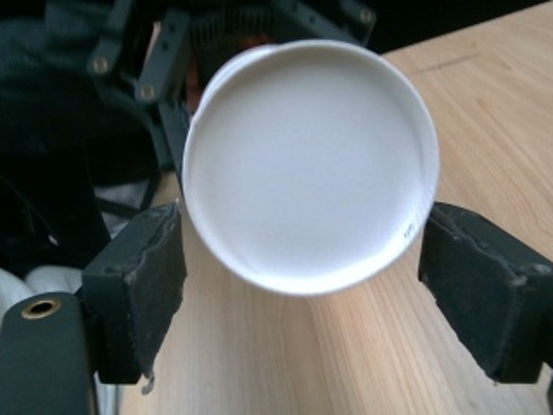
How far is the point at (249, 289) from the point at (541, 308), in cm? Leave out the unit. 23.4
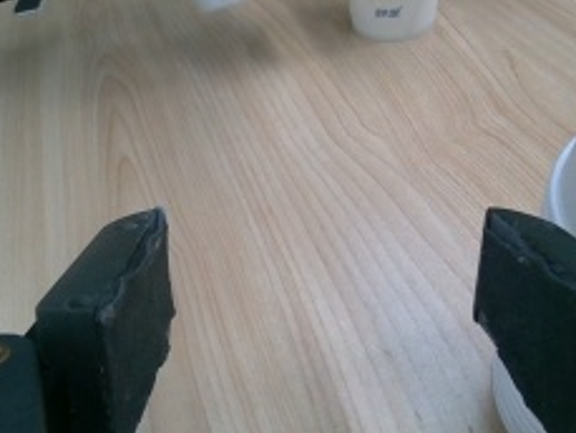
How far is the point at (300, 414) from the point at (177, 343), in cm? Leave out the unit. 5.9
